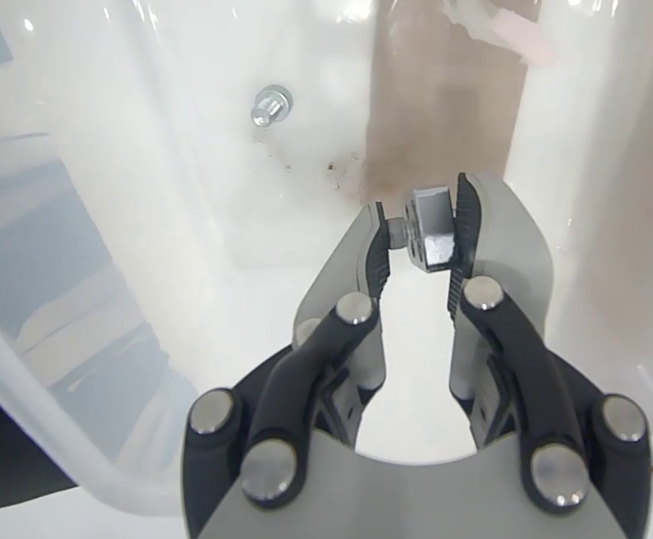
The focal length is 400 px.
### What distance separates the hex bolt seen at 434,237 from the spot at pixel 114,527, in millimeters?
2751 millimeters

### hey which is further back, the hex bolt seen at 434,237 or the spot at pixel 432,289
the spot at pixel 432,289

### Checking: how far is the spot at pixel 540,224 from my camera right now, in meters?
0.18 meters

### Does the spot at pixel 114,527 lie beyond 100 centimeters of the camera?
yes

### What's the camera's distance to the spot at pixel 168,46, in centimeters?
14 centimeters

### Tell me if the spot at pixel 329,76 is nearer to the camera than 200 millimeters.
yes

